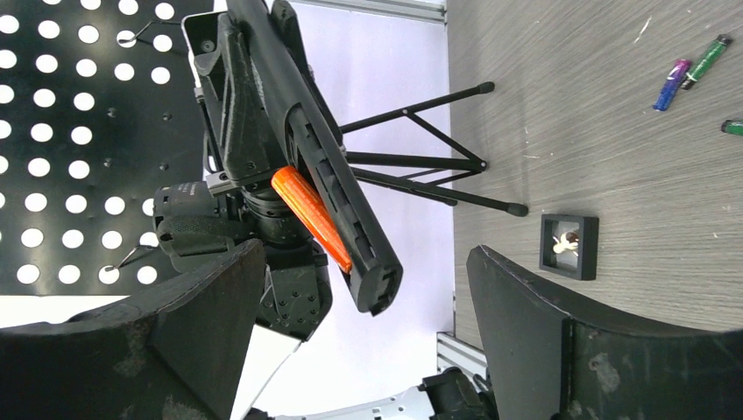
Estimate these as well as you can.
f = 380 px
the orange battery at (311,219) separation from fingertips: 4 centimeters
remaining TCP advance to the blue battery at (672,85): 21 centimeters
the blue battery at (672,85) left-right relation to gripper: Right
